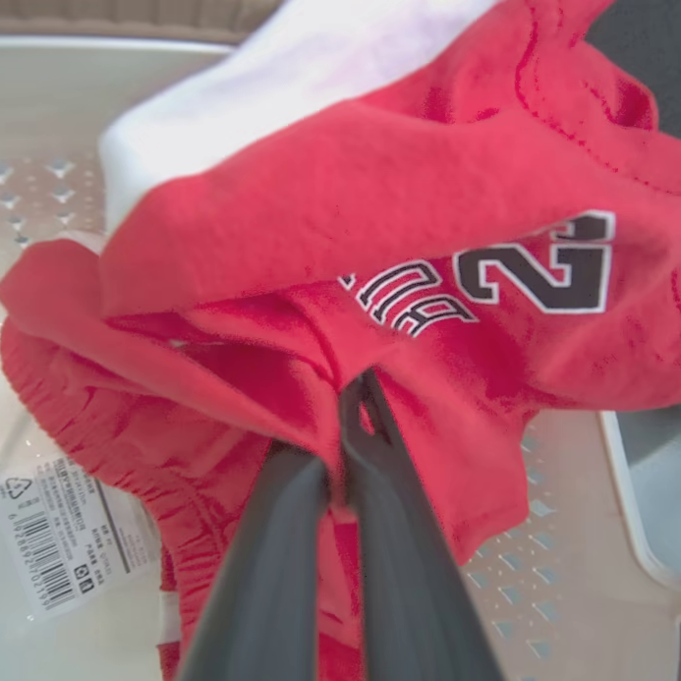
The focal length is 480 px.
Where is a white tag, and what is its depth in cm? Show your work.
Location: (78, 527)
Edges: (54, 460), (102, 592)
Apparent size = √((102 − 54)² + (592 − 460)²) = 140 px
Actual size ≈ 5.9 cm
Depth = focal length × actual size / apparent size = 480 × 5.9 / 140 = 20.2 cm
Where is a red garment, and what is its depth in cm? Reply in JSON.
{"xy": [601, 347], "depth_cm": 11.0}
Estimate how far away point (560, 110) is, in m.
0.094
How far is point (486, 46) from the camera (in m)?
0.089
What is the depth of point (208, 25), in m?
0.090
